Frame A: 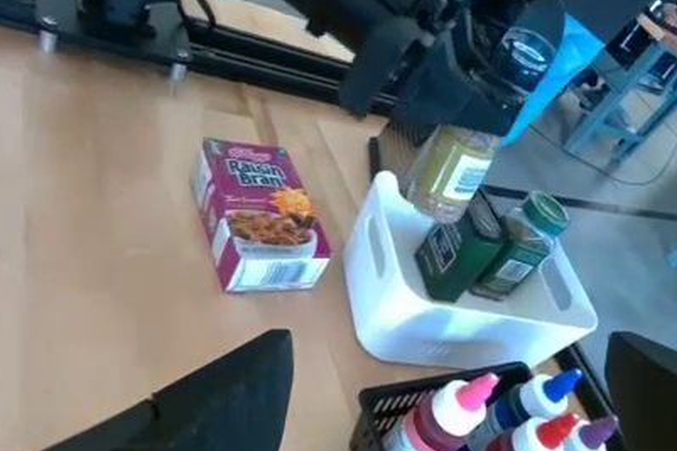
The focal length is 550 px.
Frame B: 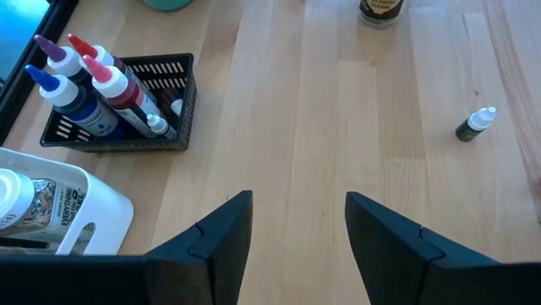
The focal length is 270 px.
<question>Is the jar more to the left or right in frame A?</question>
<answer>right</answer>
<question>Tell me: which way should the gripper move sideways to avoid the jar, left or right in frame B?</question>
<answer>right</answer>
